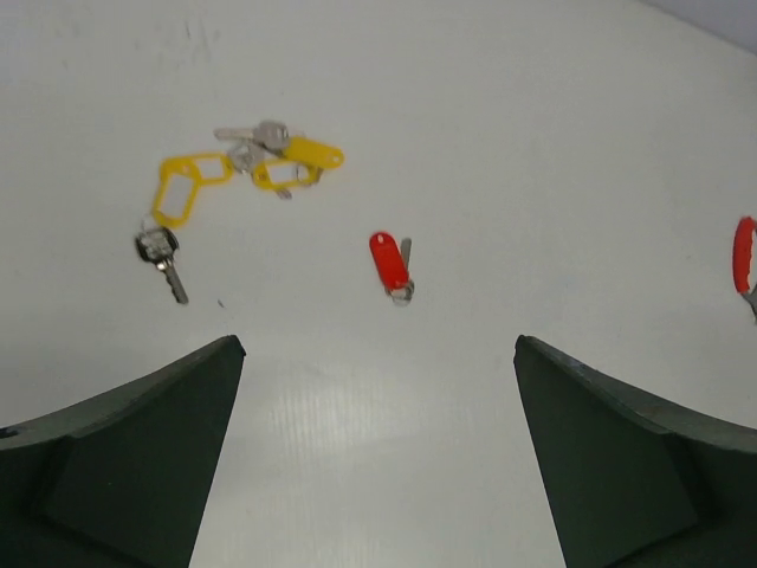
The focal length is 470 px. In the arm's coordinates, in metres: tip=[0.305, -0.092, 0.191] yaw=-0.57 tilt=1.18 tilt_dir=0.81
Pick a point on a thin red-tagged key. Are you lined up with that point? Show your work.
Thin red-tagged key: at (387, 257)
Where the gripper would land if lowered vertically: (265, 377)
Gap right in the image ≈ 0.088 m
Gap up in the image ≈ 0.096 m
Image right, in the arm's axes = (cos(yaw), sin(yaw)) = (cos(-0.57), sin(-0.57)) = (0.842, -0.540)
Image up, in the arm's axes = (-sin(yaw), cos(yaw)) = (0.540, 0.842)
Move = gap right × image right + gap up × image up = 0.088 × (0.842, -0.540) + 0.096 × (0.540, 0.842) = (0.126, 0.033) m
New position = tip + move = (0.305, -0.092) + (0.126, 0.033) = (0.431, -0.059) m
Length of the move = √(0.126² + 0.033²) = 0.130 m
Lined up (within 0.02 m)? 0.130 ≥ 0.02, so no
